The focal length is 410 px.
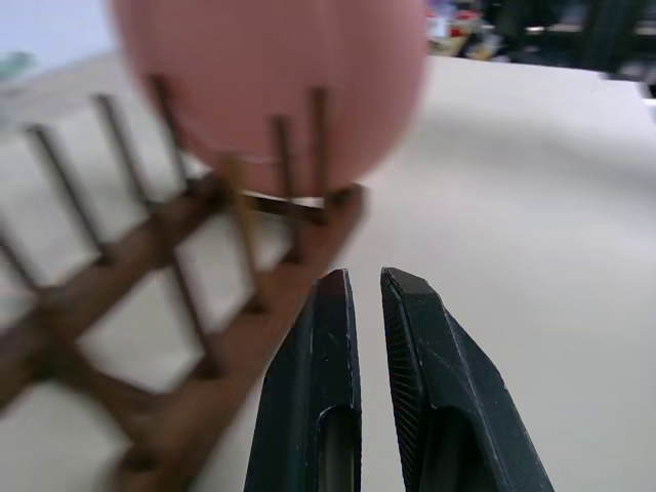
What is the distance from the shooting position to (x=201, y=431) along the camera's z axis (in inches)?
5.68

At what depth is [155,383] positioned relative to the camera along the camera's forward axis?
7.01 inches

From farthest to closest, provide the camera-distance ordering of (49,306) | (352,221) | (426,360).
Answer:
(352,221), (49,306), (426,360)

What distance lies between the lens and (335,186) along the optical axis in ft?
0.79

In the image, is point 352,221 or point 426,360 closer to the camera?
point 426,360

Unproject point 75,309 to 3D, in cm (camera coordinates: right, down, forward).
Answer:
(-12.3, 3.1, 19.5)

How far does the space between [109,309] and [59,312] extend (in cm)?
2.2

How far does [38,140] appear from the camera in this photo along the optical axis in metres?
0.18

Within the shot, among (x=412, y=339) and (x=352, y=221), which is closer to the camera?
(x=412, y=339)

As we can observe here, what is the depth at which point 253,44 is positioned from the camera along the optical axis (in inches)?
7.95

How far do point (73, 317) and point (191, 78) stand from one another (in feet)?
0.47

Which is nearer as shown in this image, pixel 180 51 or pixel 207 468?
pixel 207 468

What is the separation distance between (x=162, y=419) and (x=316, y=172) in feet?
0.47

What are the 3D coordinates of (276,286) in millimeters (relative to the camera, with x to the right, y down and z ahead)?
(-25, 20, 200)

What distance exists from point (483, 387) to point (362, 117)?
165 millimetres

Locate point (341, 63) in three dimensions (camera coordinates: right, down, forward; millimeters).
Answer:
(6, -85, 188)

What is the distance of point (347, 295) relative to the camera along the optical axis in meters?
0.08

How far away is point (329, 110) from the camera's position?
0.20 meters

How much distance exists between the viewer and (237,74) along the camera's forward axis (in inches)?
8.51

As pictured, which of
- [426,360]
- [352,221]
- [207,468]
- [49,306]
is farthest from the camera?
[352,221]

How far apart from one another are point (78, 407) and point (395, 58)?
208 mm

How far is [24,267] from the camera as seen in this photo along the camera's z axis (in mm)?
181

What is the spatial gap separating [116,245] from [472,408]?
0.23 m
